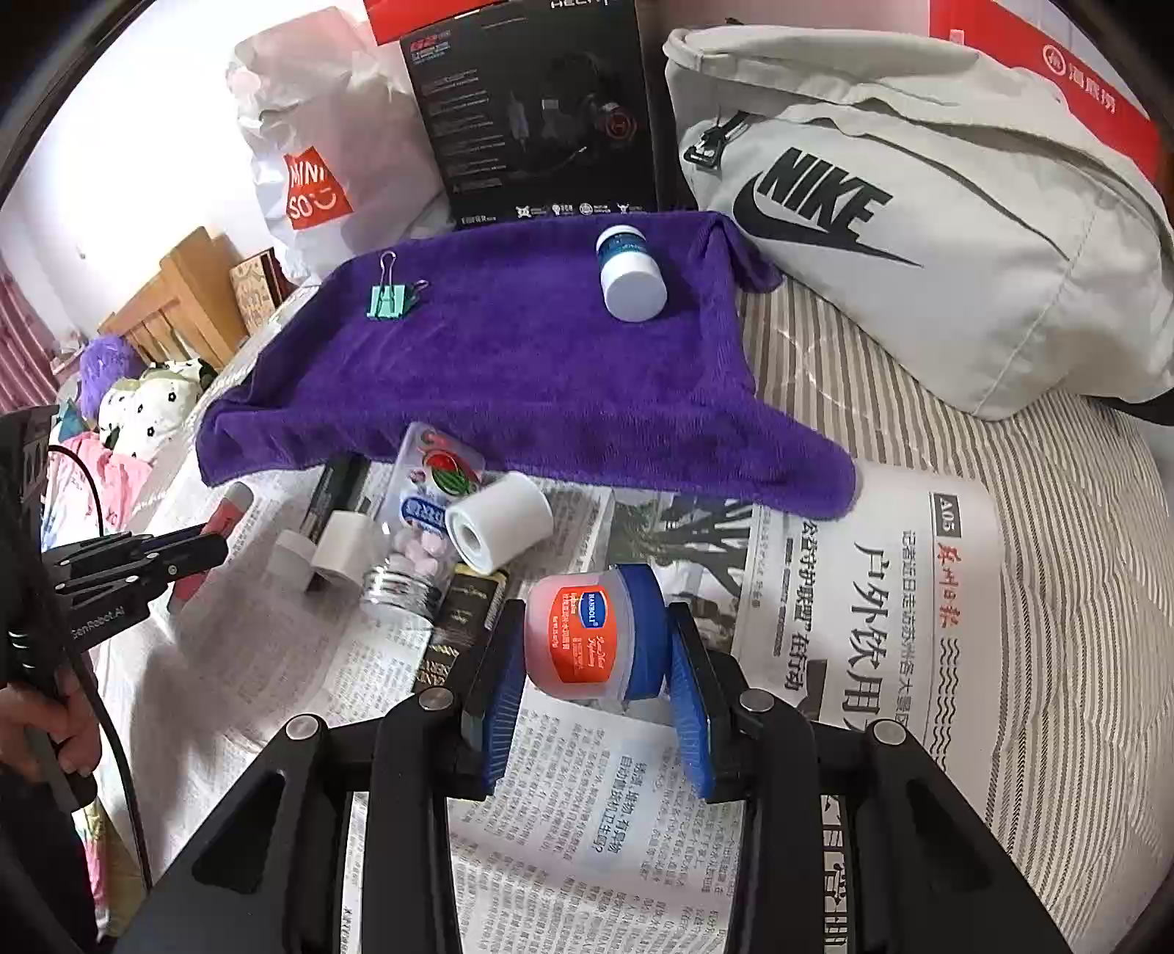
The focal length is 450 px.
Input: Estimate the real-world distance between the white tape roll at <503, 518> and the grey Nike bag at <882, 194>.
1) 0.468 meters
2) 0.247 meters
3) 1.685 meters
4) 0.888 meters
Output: 2
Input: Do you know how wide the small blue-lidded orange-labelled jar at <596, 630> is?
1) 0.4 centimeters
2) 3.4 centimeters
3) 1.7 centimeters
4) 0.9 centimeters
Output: 2
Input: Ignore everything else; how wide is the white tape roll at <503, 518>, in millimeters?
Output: 27 millimeters.
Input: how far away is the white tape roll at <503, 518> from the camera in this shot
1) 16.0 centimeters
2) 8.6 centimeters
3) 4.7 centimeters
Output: 1
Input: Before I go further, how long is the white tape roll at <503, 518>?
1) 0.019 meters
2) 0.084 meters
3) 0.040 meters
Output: 3
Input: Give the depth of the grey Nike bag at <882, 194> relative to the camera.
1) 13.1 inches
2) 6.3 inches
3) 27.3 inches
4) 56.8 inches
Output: 2
